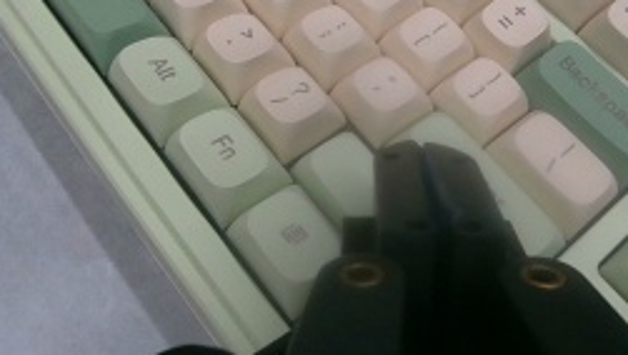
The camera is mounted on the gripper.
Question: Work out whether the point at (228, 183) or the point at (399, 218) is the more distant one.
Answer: The point at (228, 183)

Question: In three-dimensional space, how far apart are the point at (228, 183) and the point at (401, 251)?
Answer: 4.5 centimeters

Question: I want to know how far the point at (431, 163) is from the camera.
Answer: 9.0 centimeters

